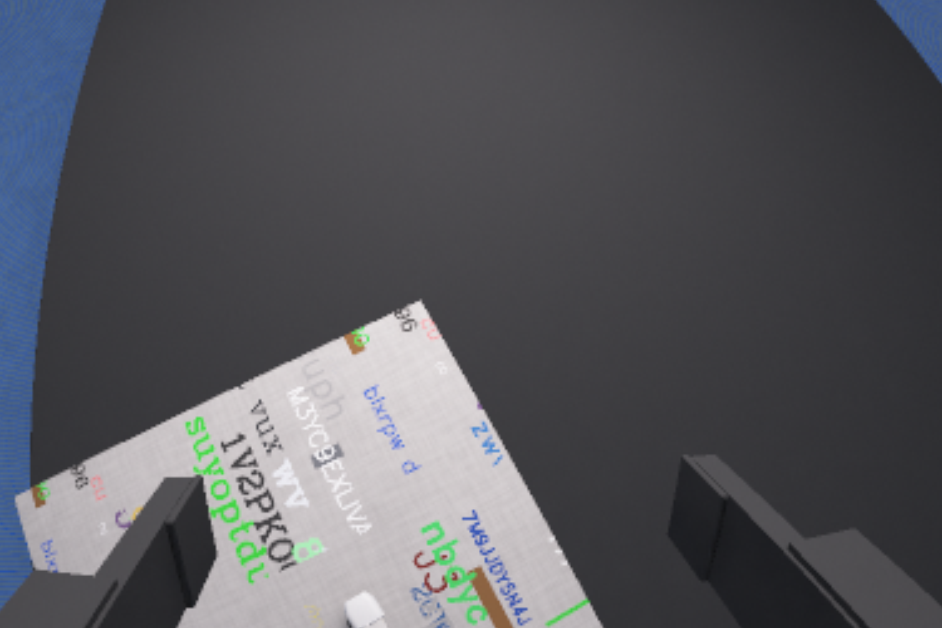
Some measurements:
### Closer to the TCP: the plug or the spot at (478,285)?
The plug.

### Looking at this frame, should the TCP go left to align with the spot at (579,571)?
Nope.

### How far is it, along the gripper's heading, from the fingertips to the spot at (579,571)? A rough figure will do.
Around 18 cm.

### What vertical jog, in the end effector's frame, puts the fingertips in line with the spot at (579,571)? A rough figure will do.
Down 15 cm.

